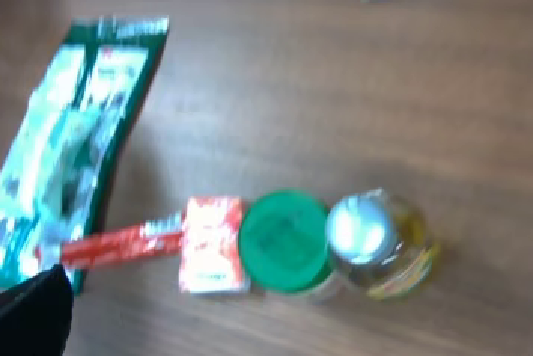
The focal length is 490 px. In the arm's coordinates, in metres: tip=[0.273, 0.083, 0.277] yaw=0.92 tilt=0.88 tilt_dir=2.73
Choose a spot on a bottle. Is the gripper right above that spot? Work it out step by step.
Bottle: pixel (383, 248)
Spot straight below the gripper: (415, 323)
Error right in the image ≈ -0.001 m
Error up in the image ≈ 0.029 m
Image right, in the arm's axes = (cos(yaw), sin(yaw)) = (cos(0.92), sin(0.92)) = (0.606, 0.796)
Image up, in the arm's axes = (-sin(yaw), cos(yaw)) = (-0.796, 0.606)
Move = error right × image right + error up × image up = -0.001 × (0.606, 0.796) + 0.029 × (-0.796, 0.606) = (-0.024, 0.017) m
New position = tip + move = (0.273, 0.083) + (-0.024, 0.017) = (0.249, 0.100) m
Length of the move = √((-0.024)² + 0.017²) = 0.029 m
Lined up (within 0.02 m)? 0.029 ≥ 0.02, so no
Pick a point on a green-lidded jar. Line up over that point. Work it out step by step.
Green-lidded jar: pixel (283, 245)
Spot straight below the gripper: (415, 323)
Error right in the image ≈ -0.075 m
Error up in the image ≈ 0.045 m
Image right, in the arm's axes = (cos(yaw), sin(yaw)) = (cos(0.92), sin(0.92)) = (0.606, 0.796)
Image up, in the arm's axes = (-sin(yaw), cos(yaw)) = (-0.796, 0.606)
Move = error right × image right + error up × image up = -0.075 × (0.606, 0.796) + 0.045 × (-0.796, 0.606) = (-0.081, -0.032) m
New position = tip + move = (0.273, 0.083) + (-0.081, -0.032) = (0.192, 0.051) m
Length of the move = √((-0.081)² + (-0.032)²) = 0.087 m
Lined up before the move (within 0.02 m)? 0.087 ≥ 0.02, so no
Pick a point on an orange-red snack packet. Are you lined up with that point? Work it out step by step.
Orange-red snack packet: pixel (213, 270)
Spot straight below the gripper: (415, 323)
Error right in the image ≈ -0.152 m
Error up in the image ≈ 0.038 m
Image right, in the arm's axes = (cos(yaw), sin(yaw)) = (cos(0.92), sin(0.92)) = (0.606, 0.796)
Image up, in the arm's axes = (-sin(yaw), cos(yaw)) = (-0.796, 0.606)
Move = error right × image right + error up × image up = -0.152 × (0.606, 0.796) + 0.038 × (-0.796, 0.606) = (-0.122, -0.098) m
New position = tip + move = (0.273, 0.083) + (-0.122, -0.098) = (0.151, -0.015) m
Length of the move = √((-0.122)² + (-0.098)²) = 0.156 m
Lined up (within 0.02 m)? 0.156 ≥ 0.02, so no
